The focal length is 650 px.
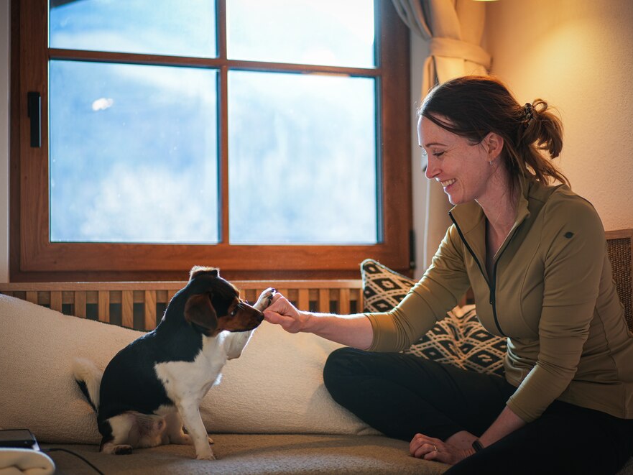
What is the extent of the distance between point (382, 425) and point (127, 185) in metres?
1.28

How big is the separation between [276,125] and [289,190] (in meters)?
0.25

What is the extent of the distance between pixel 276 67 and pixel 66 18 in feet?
2.52

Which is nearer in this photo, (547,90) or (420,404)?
(420,404)

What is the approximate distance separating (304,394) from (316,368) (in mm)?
98

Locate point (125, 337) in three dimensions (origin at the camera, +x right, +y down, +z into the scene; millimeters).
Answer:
(-546, 285, 1855)

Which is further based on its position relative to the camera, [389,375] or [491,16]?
[491,16]

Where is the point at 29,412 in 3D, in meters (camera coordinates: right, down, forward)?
(-0.74, 0.45, 1.67)

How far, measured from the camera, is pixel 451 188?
1.58 meters

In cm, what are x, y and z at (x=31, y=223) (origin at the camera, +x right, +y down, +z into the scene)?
(-97, -5, 221)

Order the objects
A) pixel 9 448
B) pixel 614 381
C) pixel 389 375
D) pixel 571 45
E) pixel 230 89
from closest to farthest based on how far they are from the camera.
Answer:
pixel 9 448 < pixel 614 381 < pixel 389 375 < pixel 571 45 < pixel 230 89

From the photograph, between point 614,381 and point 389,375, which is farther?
point 389,375

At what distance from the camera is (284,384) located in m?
1.85

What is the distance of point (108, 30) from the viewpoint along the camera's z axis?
236 centimetres

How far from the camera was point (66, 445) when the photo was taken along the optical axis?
1632 millimetres

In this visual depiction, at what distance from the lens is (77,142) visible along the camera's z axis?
2.31m

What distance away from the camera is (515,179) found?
1.56 meters

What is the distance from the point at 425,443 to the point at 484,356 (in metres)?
0.48

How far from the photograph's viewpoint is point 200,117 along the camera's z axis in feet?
7.97

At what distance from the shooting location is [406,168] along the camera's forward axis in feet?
8.55

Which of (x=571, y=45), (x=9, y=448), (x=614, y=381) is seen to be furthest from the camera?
(x=571, y=45)

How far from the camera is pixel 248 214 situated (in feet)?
8.07

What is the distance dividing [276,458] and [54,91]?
155cm
